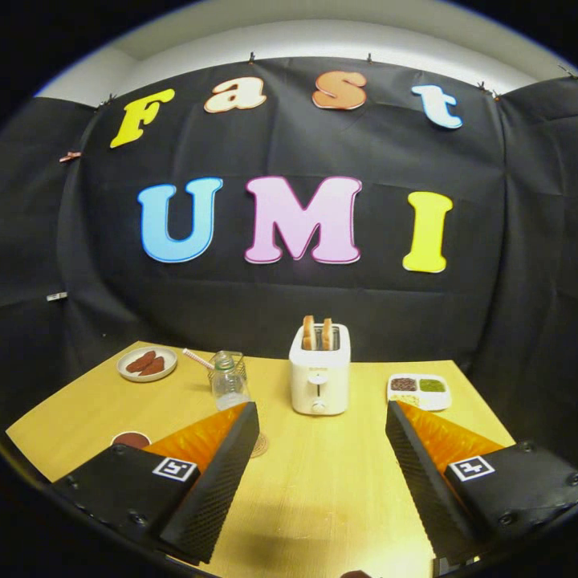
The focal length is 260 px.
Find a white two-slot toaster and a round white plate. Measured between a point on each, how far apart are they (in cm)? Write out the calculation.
White two-slot toaster: at (320, 368), depth ≈ 47.2 cm
Round white plate: at (167, 354), depth ≈ 70.8 cm
Difference in the image plane ≈ 49.1 cm
Depth difference = 70.8 − 47.2 = 23.6 cm
Total distance = √(difference in the image plane² + depth difference²) = √(49.1² + 23.6²) = 54.5 cm
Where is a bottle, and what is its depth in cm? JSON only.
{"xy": [227, 380], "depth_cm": 54.4}
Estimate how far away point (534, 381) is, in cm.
68.6
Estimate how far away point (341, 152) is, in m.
0.705
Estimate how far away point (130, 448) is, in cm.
6.4
